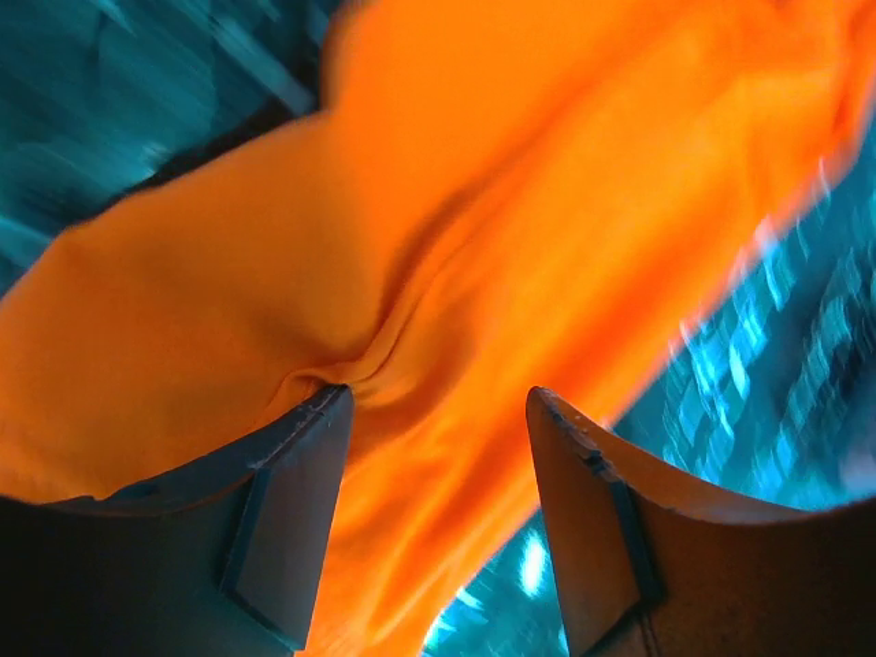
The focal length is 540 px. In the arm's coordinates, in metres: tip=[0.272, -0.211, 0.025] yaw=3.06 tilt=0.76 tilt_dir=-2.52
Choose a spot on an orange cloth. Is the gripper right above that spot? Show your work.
Orange cloth: at (524, 184)
Where the gripper would land: (396, 375)
Gap right in the picture ≈ 0.050 m
Gap up in the picture ≈ 0.054 m
Picture right, in the arm's axes = (cos(yaw), sin(yaw)) = (cos(3.06), sin(3.06)) = (-0.997, 0.082)
Picture up, in the arm's axes = (-sin(yaw), cos(yaw)) = (-0.082, -0.997)
Move = gap right · picture right + gap up · picture up = 0.050 · (-0.997, 0.082) + 0.054 · (-0.082, -0.997) = (-0.054, -0.050) m
Target = tip + move = (0.272, -0.211) + (-0.054, -0.050) = (0.218, -0.261) m
Length of the move = √((-0.054)² + (-0.050)²) = 0.074 m
Lined up (within 0.02 m)? 0.074 ≥ 0.02, so no
